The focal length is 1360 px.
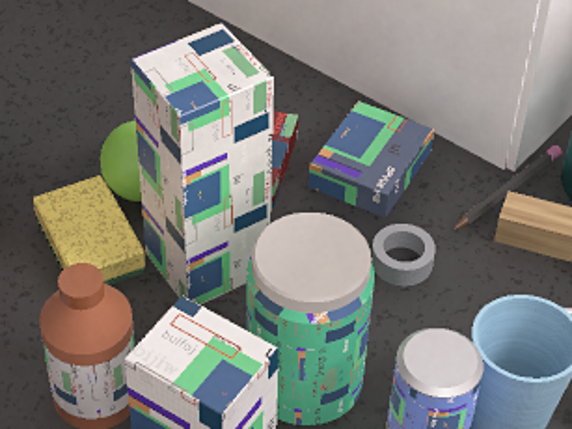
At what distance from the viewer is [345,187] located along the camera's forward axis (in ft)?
3.63

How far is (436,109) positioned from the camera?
1.16 metres

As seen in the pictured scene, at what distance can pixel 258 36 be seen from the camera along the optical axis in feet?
4.12

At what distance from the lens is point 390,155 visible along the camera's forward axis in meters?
1.12

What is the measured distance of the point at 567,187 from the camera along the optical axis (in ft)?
3.70

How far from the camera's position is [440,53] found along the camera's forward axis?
3.659 ft

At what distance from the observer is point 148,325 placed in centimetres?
102.8

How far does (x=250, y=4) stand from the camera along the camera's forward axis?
1235mm

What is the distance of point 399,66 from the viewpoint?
1156 mm
